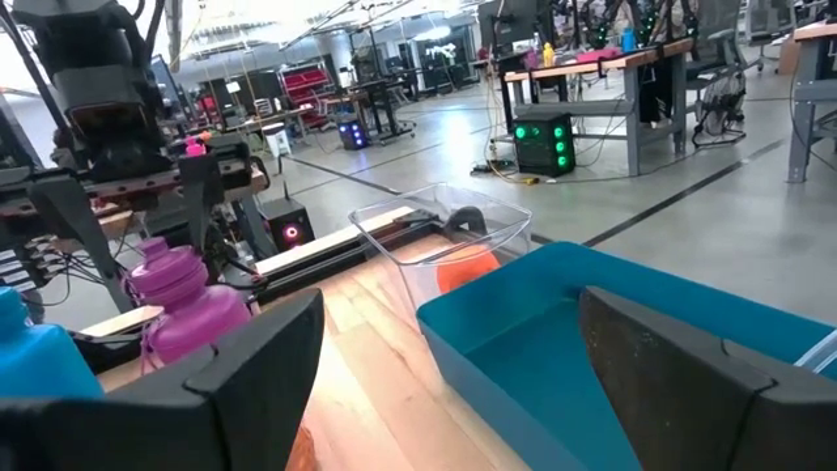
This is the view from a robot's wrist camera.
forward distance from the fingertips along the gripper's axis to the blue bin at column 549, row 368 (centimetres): 21.0
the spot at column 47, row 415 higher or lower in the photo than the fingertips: lower
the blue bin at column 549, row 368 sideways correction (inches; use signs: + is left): -4.2
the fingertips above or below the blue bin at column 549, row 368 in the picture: above
